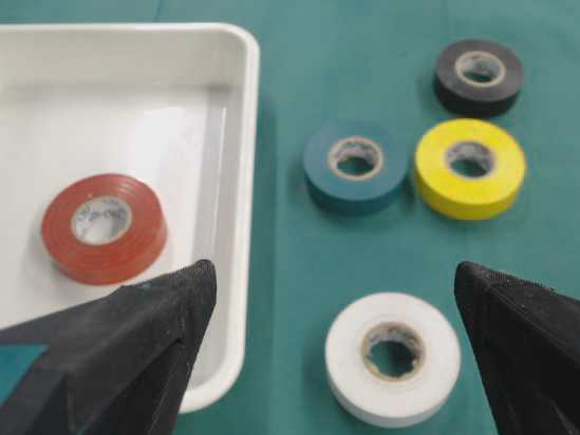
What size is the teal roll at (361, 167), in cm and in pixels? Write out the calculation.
Real span ~ 6.9 cm
Edges: (304, 167), (406, 167)
Apparent span = 406 - 304 = 102 px
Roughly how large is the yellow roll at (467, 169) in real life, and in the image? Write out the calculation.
Real span ~ 7.4 cm
Edges: (416, 169), (525, 169)
Apparent span = 525 - 416 = 109 px
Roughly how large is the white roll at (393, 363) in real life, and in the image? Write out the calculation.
Real span ~ 8.0 cm
Edges: (393, 292), (393, 427)
Apparent span = 427 - 292 = 135 px
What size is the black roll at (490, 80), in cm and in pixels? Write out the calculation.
Real span ~ 6.5 cm
Edges: (435, 73), (522, 84)
Apparent span = sqrt((522 - 435)**2 + (84 - 73)**2) = 88 px
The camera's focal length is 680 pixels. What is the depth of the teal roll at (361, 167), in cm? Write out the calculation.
Depth = focal length * real span / apparent span = 680 * 6.9 / 102 = 46.0 cm
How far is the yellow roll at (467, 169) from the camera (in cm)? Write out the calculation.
Depth = focal length * real span / apparent span = 680 * 7.4 / 109 = 46.2 cm
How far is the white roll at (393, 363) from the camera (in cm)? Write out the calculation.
Depth = focal length * real span / apparent span = 680 * 8.0 / 135 = 40.3 cm
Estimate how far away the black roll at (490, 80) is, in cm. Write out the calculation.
Depth = focal length * real span / apparent span = 680 * 6.5 / 88 = 50.2 cm
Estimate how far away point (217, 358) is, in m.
0.398
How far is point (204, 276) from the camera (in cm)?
15.5
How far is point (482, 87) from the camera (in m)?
0.506
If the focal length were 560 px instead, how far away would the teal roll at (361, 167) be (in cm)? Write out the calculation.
Depth = focal length * real span / apparent span = 560 * 6.9 / 102 = 37.9 cm
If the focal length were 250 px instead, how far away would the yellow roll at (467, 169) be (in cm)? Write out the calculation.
Depth = focal length * real span / apparent span = 250 * 7.4 / 109 = 17.0 cm
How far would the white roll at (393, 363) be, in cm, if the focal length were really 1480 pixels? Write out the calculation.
Depth = focal length * real span / apparent span = 1480 * 8.0 / 135 = 87.7 cm
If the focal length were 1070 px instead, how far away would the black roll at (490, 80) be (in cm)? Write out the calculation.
Depth = focal length * real span / apparent span = 1070 * 6.5 / 88 = 79.0 cm
